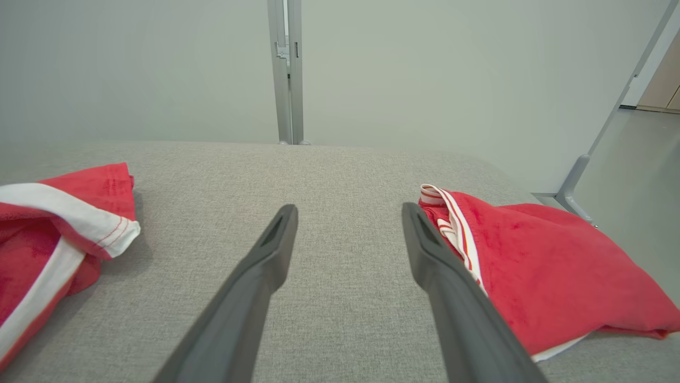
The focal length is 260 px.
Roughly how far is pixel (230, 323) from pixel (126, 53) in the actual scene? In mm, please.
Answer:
around 856 mm
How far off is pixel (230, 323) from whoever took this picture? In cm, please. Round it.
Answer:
around 6 cm
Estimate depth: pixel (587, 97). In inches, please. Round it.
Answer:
around 30 in
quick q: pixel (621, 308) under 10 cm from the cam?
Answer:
nope
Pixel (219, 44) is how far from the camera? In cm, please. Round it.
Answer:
around 64 cm
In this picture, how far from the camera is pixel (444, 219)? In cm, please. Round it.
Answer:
around 27 cm
